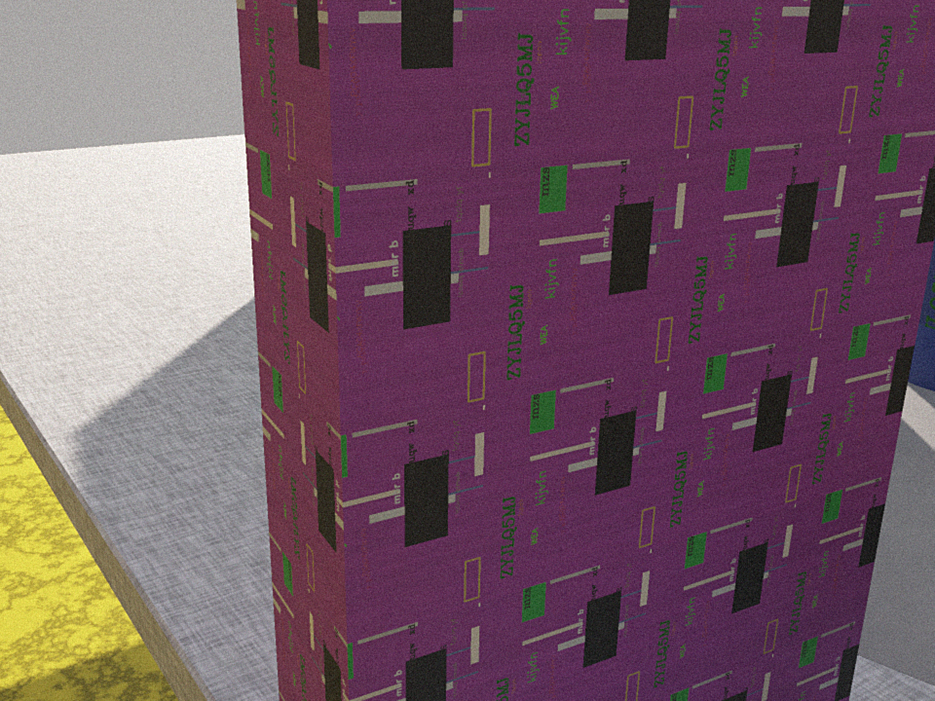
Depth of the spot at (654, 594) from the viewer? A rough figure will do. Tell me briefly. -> It's 305 millimetres away.
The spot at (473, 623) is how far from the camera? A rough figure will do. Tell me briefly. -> The camera is 273 millimetres from the spot at (473, 623).
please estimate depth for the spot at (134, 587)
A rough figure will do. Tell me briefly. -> About 442 millimetres from the camera.
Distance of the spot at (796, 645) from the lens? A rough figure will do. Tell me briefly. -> The camera is 349 millimetres from the spot at (796, 645).
